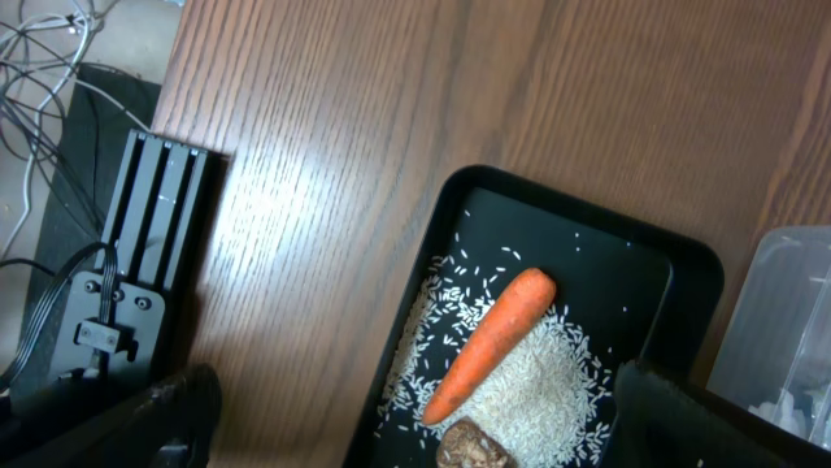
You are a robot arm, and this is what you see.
What's the depth to the black tray at pixel (639,277) (centimeters)?
29.8 cm
The carrot at pixel (514,313) sits on which side of the fingers, left or right?
Right
How far in front of the tool tip does the carrot at pixel (514,313) sit along the tool axis, ignoring sideways offset (centimeters)?
15.6 cm
